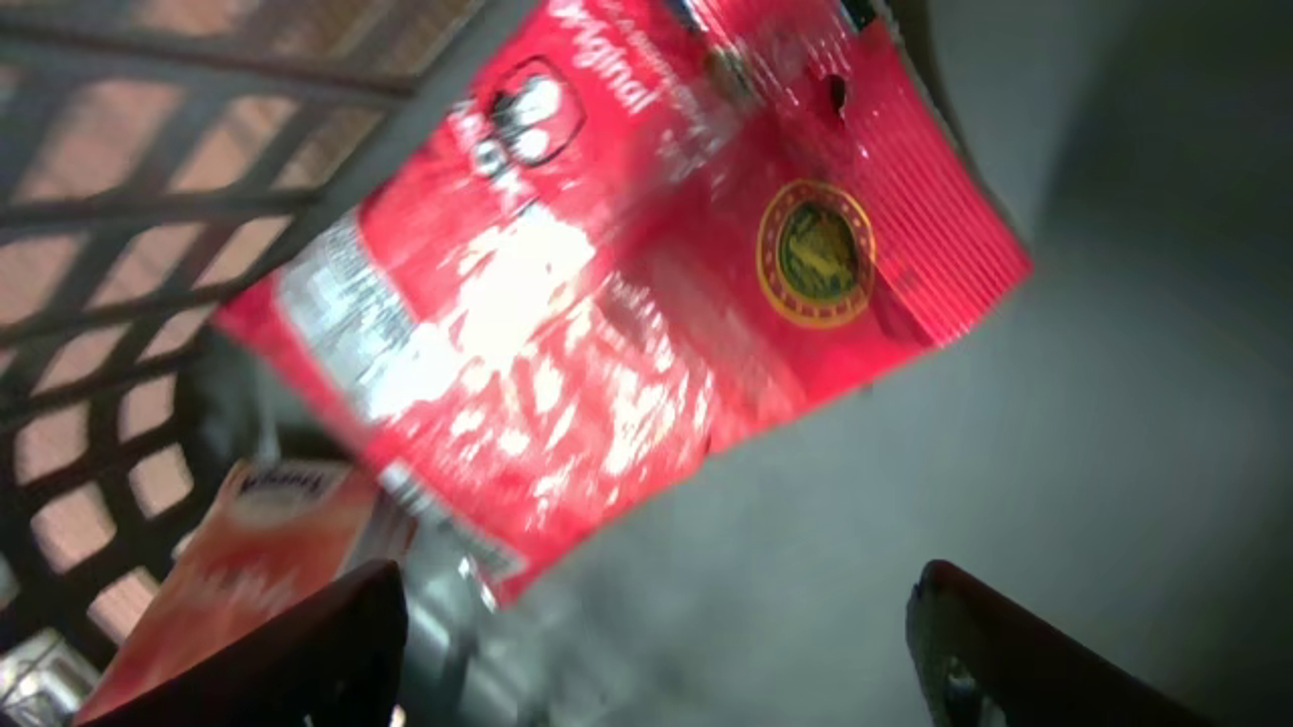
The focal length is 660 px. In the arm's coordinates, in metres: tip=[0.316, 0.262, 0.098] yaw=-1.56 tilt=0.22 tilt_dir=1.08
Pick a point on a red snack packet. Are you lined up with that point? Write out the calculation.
Red snack packet: at (675, 239)
Spot straight below the gripper: (690, 452)
Offset right in the image ≈ -0.004 m
Offset up in the image ≈ 0.045 m
Image right, in the arm's axes = (cos(yaw), sin(yaw)) = (cos(-1.56), sin(-1.56)) = (0.011, -1.000)
Image up, in the arm's axes = (-sin(yaw), cos(yaw)) = (1.000, 0.011)
Move = offset right * image right + offset up * image up = -0.004 * (0.011, -1.000) + 0.045 * (1.000, 0.011) = (0.045, 0.004) m
New position = tip + move = (0.316, 0.262) + (0.045, 0.004) = (0.361, 0.266) m
Length of the move = sqrt(0.045^2 + 0.004^2) = 0.045 m
Lined up (within 0.02 m)? 0.045 >= 0.02, so no
